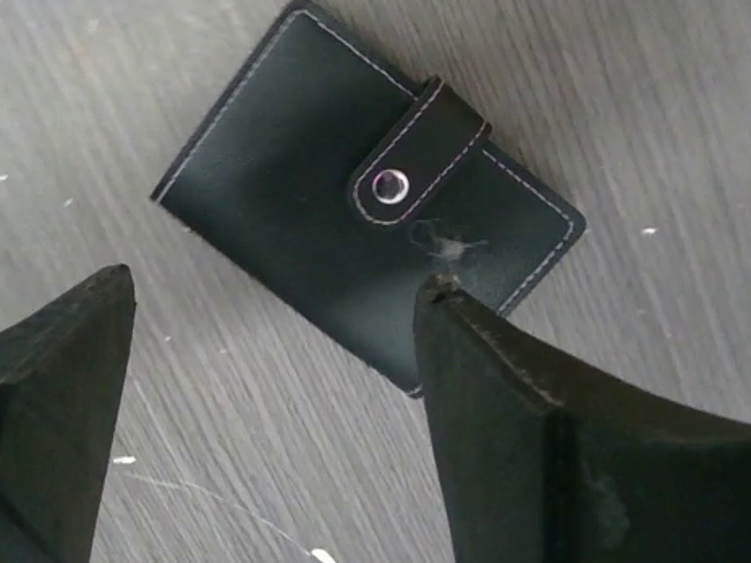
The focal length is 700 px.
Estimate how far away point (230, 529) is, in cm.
25.9
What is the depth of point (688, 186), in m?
0.206
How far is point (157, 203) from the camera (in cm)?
20.9
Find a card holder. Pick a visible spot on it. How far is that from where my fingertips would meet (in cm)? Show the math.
Where the fingertips would meet: at (270, 288), depth: about 14.9 cm
Card holder: at (342, 178), depth: about 19.7 cm
Ahead = object depth - fingertip depth = 19.7 - 14.9 = 4.8 cm
Right of the fingertips: about 1.9 cm
Down from the fingertips: about -2.5 cm
Straight-line distance = sqrt(ahead^2 + right^2 + down^2) = sqrt(4.8^2 + 1.9^2 + (-2.5)^2) = 5.7 cm
